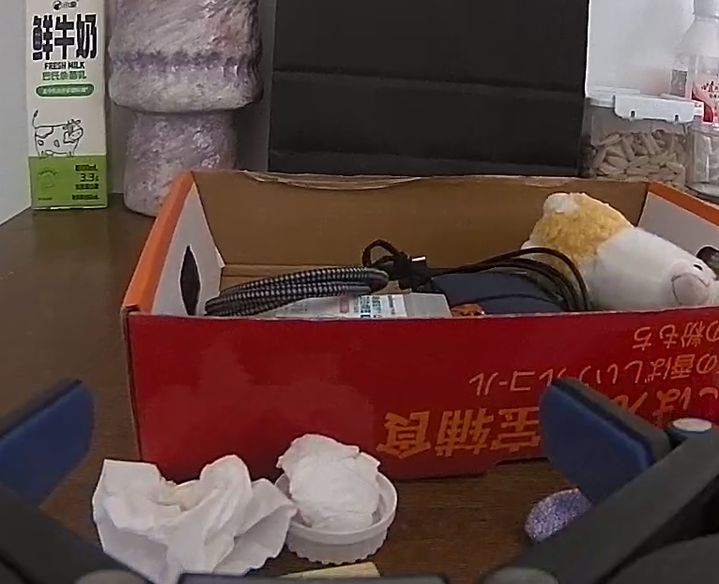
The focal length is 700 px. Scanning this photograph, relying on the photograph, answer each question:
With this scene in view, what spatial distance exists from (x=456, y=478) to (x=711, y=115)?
49.6 cm

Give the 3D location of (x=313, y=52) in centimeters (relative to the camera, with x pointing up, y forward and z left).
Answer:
(18.9, 53.1, 3.6)

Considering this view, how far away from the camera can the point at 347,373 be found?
23.6cm

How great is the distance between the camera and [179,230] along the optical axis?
0.34 meters

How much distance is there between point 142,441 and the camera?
0.782 ft

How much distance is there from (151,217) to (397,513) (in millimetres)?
413

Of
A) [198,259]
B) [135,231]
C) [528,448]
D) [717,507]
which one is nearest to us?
[717,507]

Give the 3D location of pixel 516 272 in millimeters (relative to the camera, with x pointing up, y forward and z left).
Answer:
(10, 398, -91)

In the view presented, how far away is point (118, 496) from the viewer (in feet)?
0.71

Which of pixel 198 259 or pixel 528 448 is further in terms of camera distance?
pixel 198 259

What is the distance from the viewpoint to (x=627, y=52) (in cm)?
63.5

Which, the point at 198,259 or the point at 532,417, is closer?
the point at 532,417

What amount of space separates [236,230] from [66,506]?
9.73 inches

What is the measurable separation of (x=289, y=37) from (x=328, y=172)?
0.11m

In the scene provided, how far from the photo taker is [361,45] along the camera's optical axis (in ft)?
1.74

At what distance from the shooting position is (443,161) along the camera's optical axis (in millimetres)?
559

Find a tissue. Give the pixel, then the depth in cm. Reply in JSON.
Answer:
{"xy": [184, 506], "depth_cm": 21.4}

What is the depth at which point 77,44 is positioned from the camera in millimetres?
540
